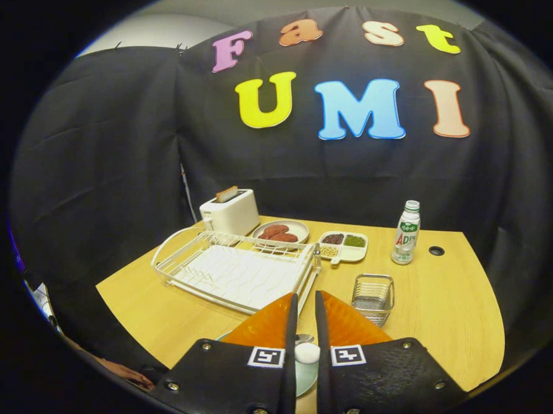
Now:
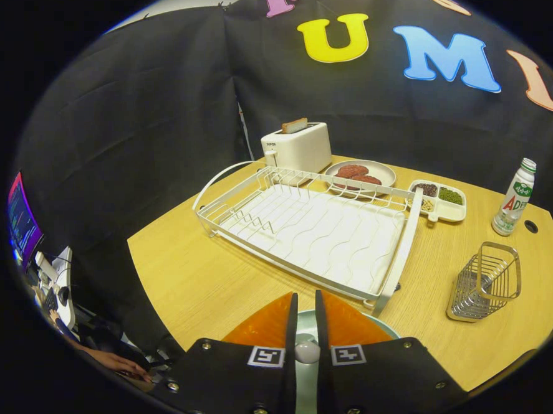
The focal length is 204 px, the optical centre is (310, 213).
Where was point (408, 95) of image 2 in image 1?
[321, 155]
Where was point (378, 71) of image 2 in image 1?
[297, 133]
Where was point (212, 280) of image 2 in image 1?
[172, 316]
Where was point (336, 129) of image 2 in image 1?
[263, 192]
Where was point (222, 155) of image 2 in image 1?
[168, 216]
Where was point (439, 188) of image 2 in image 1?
[346, 236]
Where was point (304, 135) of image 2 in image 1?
[234, 203]
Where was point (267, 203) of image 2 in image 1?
[207, 260]
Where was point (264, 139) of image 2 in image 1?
[201, 208]
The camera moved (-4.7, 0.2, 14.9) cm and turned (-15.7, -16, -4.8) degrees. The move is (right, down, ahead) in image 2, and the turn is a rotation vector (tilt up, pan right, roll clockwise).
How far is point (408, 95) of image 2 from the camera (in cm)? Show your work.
Match in image 1: (321, 155)
Lens distortion: too large to triangulate
Depth by eye ≈ 51.0 cm
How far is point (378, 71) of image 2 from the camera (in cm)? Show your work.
Match in image 1: (297, 133)
Lens distortion: too large to triangulate
Depth by eye ≈ 49.8 cm
